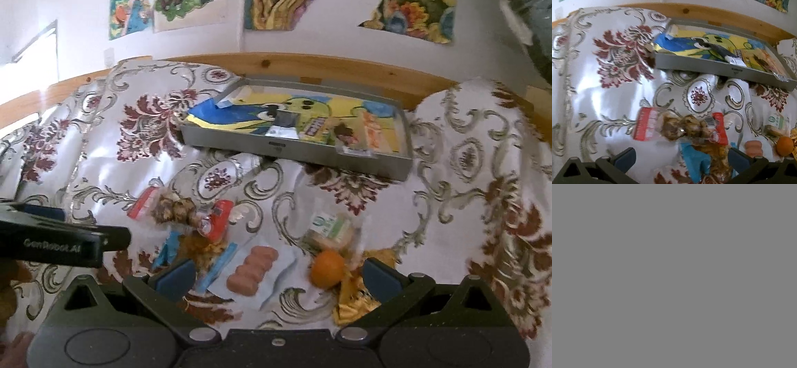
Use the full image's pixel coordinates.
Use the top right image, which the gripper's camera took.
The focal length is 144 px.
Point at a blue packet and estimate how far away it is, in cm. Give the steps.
Position in the image: (696, 161)
Opposite edges: (684, 163), (708, 154)
Size in pixels = sqrt((708 - 684)^2 + (163 - 154)^2) = 26 px
Actual size ≈ 3.6 cm
Depth = focal length * actual size / size in pixels = 144 * 3.6 / 26 = 19.9 cm
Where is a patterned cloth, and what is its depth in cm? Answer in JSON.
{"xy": [584, 88], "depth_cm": 18.3}
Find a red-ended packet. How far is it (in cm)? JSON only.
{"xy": [681, 127], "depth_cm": 21.0}
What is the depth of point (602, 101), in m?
0.204
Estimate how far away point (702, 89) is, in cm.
27.2
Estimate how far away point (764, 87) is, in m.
0.285
